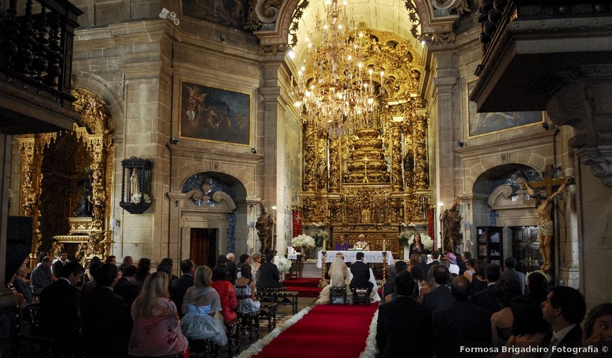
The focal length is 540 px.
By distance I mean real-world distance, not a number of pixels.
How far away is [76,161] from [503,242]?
44.3 ft

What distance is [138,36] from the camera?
1555cm

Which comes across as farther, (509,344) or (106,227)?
(106,227)

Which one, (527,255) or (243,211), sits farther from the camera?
(243,211)

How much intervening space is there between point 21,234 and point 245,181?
11.4 metres

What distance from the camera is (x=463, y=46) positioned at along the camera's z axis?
16.5 m

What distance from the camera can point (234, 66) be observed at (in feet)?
58.4

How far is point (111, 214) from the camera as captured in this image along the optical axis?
15445 millimetres

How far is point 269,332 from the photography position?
9562 mm

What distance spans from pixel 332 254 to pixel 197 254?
4426 millimetres

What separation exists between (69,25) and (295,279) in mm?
13295

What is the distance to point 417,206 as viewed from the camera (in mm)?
22359

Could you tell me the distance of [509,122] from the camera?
14.7 meters

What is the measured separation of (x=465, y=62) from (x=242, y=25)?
7.39 metres

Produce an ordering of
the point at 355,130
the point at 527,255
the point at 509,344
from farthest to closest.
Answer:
the point at 355,130
the point at 527,255
the point at 509,344

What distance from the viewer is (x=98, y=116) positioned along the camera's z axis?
15492 millimetres

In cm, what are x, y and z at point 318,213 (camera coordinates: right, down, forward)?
(54, 149, 2317)

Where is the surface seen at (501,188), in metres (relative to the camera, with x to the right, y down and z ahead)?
(5.65, 0.27, 15.60)

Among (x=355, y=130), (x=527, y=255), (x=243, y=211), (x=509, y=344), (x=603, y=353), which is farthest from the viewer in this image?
(x=355, y=130)

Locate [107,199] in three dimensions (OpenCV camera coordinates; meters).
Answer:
(-5.70, 0.59, 15.54)

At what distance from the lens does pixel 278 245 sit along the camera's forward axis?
18594 millimetres

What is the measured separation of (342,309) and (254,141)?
24.3ft

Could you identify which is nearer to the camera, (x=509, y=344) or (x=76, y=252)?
(x=509, y=344)
